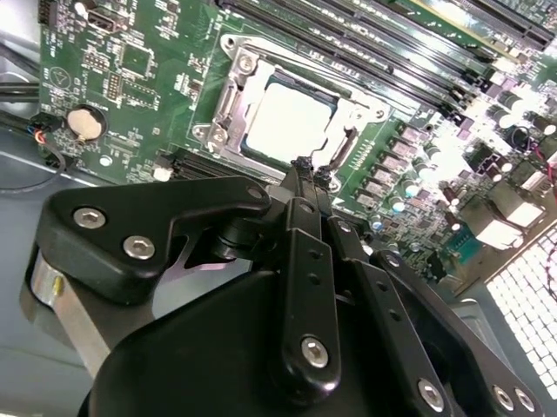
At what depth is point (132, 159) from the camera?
228mm

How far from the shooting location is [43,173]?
0.223 metres

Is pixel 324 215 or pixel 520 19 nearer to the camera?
pixel 324 215

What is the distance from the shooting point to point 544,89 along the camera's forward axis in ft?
0.626

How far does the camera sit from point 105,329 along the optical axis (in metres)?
0.065

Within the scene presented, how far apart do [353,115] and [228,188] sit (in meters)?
0.118

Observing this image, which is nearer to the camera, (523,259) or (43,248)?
(43,248)

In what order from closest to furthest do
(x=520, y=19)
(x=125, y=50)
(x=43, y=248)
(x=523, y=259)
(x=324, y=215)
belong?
(x=43, y=248) → (x=324, y=215) → (x=520, y=19) → (x=125, y=50) → (x=523, y=259)

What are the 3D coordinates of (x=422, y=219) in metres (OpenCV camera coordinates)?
(0.104, 0.009, 0.246)

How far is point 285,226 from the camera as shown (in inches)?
4.20

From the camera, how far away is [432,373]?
0.070 metres

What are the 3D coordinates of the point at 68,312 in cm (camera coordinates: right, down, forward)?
(-4.3, 2.2, 7.0)

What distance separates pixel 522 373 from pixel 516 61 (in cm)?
16.5

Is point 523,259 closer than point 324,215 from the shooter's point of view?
No

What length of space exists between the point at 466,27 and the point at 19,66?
25.7cm

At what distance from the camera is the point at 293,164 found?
0.498 ft

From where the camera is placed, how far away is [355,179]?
22.9 cm

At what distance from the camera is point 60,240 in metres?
0.067

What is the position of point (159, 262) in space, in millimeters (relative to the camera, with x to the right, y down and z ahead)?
(-24, 12, 71)

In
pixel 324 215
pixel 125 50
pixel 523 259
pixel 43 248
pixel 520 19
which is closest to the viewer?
pixel 43 248

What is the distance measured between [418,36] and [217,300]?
171 mm

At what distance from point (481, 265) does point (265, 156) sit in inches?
6.56
